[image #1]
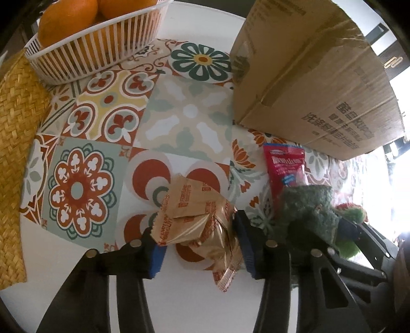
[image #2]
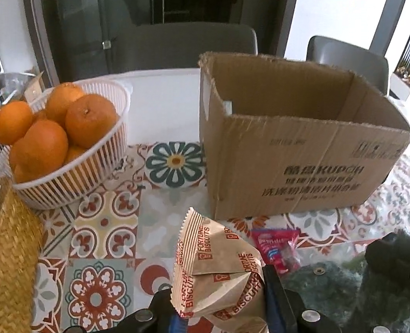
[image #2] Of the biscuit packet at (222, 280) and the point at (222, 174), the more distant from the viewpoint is the point at (222, 174).
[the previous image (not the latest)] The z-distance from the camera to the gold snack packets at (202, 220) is 0.091 m.
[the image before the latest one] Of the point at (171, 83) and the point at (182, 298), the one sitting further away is the point at (171, 83).
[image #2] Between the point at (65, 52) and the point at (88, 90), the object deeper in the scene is the point at (65, 52).
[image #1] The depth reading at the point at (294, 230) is 0.108 m.
